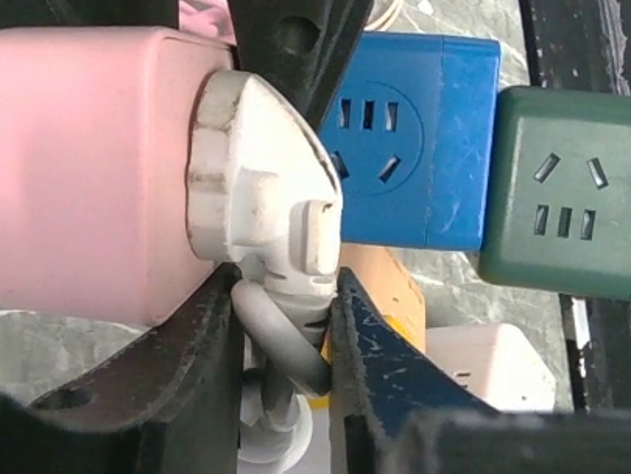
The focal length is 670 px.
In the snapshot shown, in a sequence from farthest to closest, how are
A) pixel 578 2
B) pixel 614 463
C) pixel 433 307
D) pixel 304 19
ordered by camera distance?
1. pixel 578 2
2. pixel 433 307
3. pixel 304 19
4. pixel 614 463

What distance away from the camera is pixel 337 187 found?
0.117m

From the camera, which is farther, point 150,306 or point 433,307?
point 433,307

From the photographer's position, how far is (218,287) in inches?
4.46

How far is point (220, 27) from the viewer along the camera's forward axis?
0.309 metres

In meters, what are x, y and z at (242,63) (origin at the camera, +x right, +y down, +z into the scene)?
(-0.014, -0.033, 0.126)

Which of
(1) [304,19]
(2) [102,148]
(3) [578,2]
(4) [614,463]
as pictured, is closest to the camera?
(4) [614,463]

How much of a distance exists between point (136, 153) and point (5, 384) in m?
0.247

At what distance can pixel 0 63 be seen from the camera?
0.299ft

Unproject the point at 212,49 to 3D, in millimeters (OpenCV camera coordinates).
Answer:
(-17, -30, 108)

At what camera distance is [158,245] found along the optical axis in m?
0.097

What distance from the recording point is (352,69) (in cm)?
17.8

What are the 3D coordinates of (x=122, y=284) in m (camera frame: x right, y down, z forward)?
(-0.027, 0.007, 0.095)

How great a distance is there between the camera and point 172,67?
0.094 meters

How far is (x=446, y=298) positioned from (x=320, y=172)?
0.929 ft

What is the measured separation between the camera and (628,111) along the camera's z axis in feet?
0.586

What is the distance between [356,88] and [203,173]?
8.6 centimetres

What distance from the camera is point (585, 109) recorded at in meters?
0.179

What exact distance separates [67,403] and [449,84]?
0.436ft

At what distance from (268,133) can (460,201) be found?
0.089 meters

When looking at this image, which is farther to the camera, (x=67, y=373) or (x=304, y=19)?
(x=67, y=373)

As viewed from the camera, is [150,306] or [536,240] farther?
[536,240]

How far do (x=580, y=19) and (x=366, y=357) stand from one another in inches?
17.07
